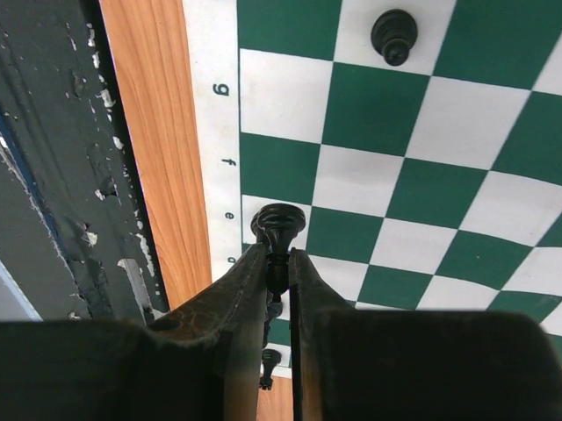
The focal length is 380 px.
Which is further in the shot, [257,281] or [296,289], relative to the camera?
[257,281]

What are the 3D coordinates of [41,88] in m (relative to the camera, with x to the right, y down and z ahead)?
(-0.110, -0.056, 0.175)

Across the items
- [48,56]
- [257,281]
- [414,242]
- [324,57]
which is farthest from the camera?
[414,242]

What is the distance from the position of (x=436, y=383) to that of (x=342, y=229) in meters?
0.171

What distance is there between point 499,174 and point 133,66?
6.43 inches

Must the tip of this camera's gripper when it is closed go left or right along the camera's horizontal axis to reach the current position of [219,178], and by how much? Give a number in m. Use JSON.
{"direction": "left", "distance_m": 0.030}

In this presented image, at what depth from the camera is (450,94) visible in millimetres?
142

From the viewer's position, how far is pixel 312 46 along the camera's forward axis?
0.139 m

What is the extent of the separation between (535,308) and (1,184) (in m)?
0.319

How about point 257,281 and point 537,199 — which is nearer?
point 257,281

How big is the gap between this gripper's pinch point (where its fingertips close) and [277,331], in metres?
0.150

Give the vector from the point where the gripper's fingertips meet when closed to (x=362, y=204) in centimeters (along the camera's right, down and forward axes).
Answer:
(4.2, -2.0, 3.6)

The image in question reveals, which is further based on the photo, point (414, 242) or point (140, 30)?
point (414, 242)

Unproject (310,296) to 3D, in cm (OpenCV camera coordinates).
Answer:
(0.7, 2.1, 9.1)

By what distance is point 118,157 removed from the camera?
19.6cm

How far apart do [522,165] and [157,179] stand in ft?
0.569

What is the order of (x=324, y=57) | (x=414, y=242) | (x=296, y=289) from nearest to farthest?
(x=296, y=289) < (x=324, y=57) < (x=414, y=242)

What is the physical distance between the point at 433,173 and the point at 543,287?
0.103 m

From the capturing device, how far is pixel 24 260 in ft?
0.891

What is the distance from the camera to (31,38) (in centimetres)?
15.9

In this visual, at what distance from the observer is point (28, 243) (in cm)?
25.7

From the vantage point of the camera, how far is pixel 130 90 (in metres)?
0.167

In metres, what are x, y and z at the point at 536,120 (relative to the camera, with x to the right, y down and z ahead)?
(0.099, -0.035, 0.142)

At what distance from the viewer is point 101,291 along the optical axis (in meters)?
0.287

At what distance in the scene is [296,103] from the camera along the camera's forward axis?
0.511 feet

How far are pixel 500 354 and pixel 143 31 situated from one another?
0.528 ft

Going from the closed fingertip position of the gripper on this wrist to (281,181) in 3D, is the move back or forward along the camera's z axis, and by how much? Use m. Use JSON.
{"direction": "forward", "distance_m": 0.035}
